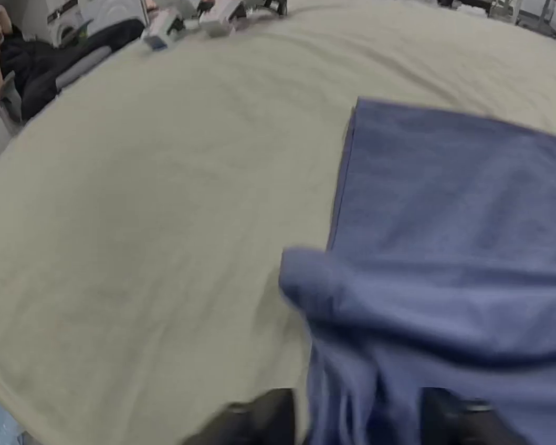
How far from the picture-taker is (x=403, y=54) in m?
0.386

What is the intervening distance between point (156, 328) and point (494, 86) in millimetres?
465

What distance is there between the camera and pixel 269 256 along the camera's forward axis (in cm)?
18.6

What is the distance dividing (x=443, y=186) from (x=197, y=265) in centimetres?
18.2

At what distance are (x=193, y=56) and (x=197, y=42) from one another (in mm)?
120

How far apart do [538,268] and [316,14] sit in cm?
72.0

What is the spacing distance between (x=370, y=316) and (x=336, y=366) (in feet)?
0.103

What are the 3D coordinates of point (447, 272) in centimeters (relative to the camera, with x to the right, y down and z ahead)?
(10.0, 2.9, 15.5)

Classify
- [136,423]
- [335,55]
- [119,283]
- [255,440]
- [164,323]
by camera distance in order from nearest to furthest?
[255,440] < [136,423] < [164,323] < [119,283] < [335,55]

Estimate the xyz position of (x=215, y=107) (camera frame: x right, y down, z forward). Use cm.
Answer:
(-7.6, -13.1, 32.9)

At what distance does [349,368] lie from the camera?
0.418ft

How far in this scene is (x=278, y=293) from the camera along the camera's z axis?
0.169m

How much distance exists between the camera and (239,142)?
10.63 inches

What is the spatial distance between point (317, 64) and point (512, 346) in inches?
15.47

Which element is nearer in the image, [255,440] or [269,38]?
[255,440]

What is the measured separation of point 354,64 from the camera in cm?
36.5

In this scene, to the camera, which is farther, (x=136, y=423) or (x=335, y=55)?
(x=335, y=55)

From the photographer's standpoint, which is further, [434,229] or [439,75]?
[439,75]

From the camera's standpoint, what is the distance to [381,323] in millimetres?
137

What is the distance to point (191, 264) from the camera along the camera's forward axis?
0.193 meters

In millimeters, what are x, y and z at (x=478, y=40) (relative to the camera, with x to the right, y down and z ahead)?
(383, -409, 459)

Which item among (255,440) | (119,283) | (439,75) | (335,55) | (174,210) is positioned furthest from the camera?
(335,55)

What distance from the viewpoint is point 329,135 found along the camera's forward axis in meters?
0.258
